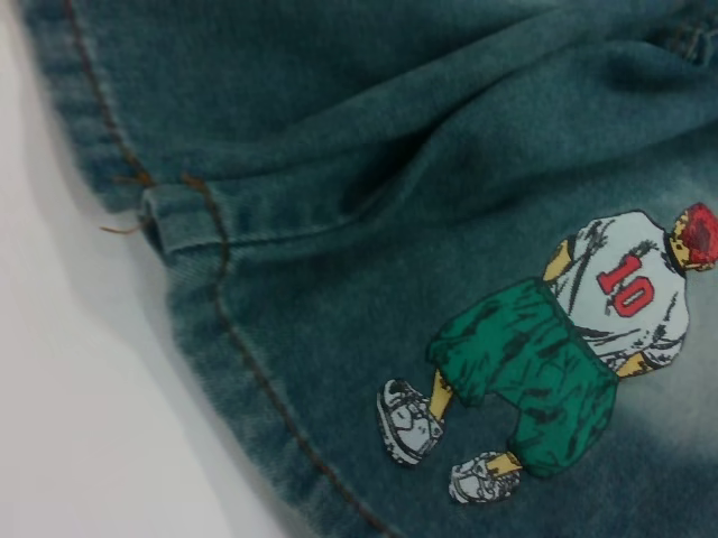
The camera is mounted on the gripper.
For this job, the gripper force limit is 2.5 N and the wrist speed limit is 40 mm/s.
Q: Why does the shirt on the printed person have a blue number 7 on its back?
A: The number on the shirt is actually a red 10, not a blue 7.
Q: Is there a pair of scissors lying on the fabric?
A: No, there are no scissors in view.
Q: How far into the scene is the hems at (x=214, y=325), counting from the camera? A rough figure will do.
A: about 20 cm
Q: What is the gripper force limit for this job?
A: The gripper force limit is 2.5 N.
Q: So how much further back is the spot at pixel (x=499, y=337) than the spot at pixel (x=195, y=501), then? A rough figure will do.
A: about 5 cm
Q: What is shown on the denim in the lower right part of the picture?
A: It is a printed cartoon-style figure of a person seen from behind.
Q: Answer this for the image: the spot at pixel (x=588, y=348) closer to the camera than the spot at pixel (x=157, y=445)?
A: no
